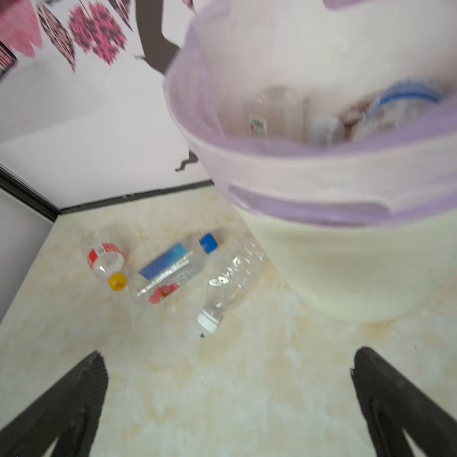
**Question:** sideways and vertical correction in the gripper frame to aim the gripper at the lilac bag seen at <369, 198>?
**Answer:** Right 0.062 m and up 0.044 m.

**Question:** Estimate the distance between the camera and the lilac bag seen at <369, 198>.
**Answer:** 0.115 m.

